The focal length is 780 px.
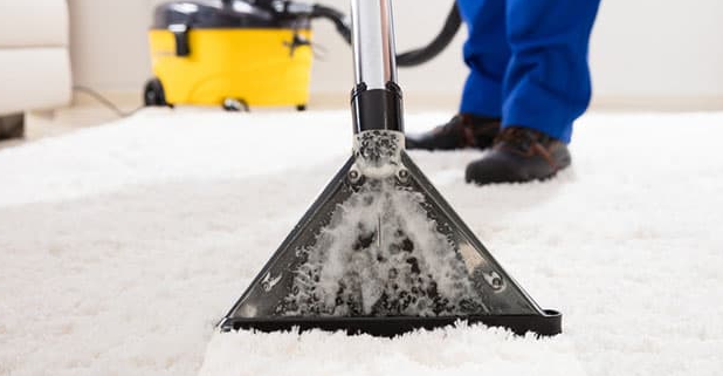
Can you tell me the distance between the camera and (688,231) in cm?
79

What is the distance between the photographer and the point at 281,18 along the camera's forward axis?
7.51ft

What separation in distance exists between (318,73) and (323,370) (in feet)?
7.67

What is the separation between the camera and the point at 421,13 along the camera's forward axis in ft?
8.43

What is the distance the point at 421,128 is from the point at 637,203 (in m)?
0.94

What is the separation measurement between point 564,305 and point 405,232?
15cm

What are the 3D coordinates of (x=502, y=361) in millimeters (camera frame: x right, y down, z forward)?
(84, 104, 467)

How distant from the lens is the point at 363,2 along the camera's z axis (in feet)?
1.79

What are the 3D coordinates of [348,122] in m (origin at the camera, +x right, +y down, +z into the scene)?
(-0.03, -0.16, 1.97)

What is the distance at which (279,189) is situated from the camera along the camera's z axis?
1.07 m

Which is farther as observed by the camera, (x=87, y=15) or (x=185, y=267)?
(x=87, y=15)

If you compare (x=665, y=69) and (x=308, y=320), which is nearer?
(x=308, y=320)

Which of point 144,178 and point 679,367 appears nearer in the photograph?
point 679,367

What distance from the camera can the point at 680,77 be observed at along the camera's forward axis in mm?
2485

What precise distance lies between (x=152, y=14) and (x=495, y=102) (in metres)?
1.56

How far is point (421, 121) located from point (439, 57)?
70 cm

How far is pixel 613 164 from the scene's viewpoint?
1247mm

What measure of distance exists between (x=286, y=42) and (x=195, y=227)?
153cm

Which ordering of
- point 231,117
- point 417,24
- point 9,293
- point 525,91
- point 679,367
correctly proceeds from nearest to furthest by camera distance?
1. point 679,367
2. point 9,293
3. point 525,91
4. point 231,117
5. point 417,24

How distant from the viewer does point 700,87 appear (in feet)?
8.13

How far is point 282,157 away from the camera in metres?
1.38

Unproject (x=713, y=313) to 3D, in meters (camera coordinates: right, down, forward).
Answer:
(0.25, 0.09, 0.55)

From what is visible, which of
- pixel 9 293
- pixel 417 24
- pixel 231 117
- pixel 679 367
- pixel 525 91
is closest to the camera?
pixel 679 367
